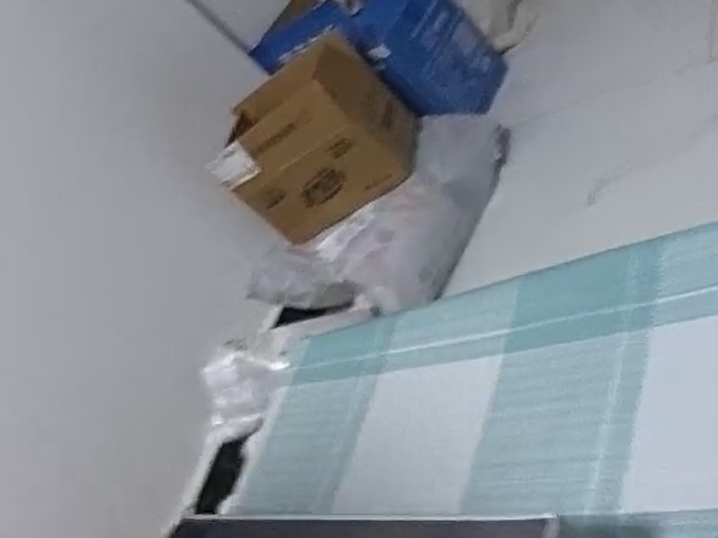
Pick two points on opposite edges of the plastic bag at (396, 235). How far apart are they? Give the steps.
Real size ≈ 42.0 cm
Opposite edges: (312, 307), (505, 144)
Apparent size = √((505 − 312)² + (307 − 144)²) = 253 px
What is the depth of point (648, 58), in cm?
118.1
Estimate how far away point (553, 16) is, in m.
1.495
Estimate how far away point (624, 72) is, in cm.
120.0
